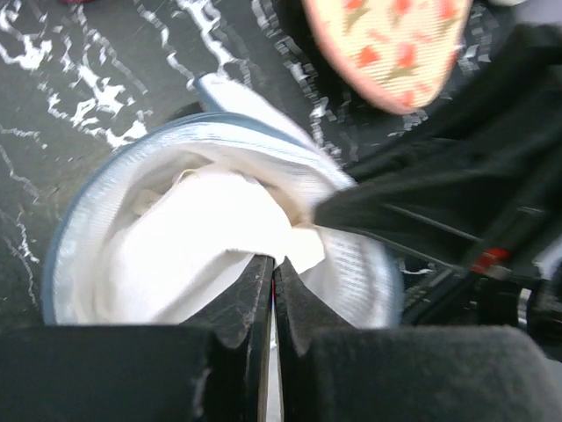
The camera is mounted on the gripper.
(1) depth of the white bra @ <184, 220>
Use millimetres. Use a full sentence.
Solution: Along the camera's viewing axis, the white bra @ <184, 220> is 172 mm out.
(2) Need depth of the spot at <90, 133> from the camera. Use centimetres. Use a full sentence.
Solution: From the lens, the spot at <90, 133> is about 26.8 cm away.
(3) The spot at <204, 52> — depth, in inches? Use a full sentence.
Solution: Measured from the camera, the spot at <204, 52> is 12.0 in away.
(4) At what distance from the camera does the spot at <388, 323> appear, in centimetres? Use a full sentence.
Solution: Along the camera's viewing axis, the spot at <388, 323> is 21.1 cm out.
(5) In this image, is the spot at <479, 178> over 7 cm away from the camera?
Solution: Yes
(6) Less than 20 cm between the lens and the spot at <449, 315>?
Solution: No
